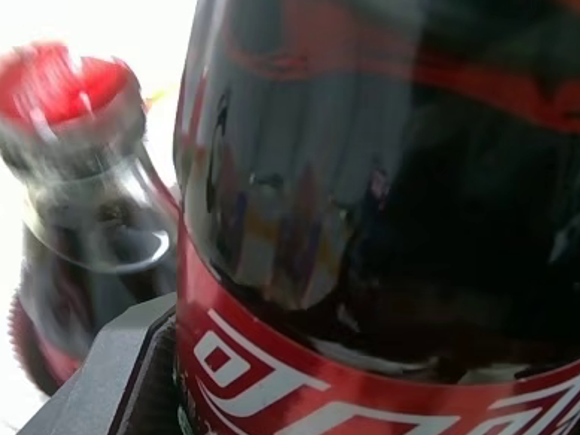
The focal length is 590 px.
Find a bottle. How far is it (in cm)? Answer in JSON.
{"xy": [63, 112], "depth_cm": 10.2}
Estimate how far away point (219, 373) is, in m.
0.063
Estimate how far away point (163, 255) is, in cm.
13.5
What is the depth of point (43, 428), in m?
0.064
